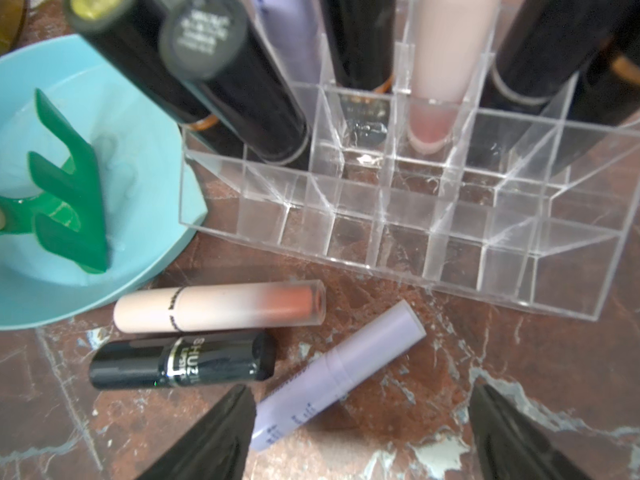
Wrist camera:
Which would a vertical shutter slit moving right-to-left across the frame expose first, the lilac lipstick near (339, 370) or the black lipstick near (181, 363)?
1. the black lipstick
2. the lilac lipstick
2

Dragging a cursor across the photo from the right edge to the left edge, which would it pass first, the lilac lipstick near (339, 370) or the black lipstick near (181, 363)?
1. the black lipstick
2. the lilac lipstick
2

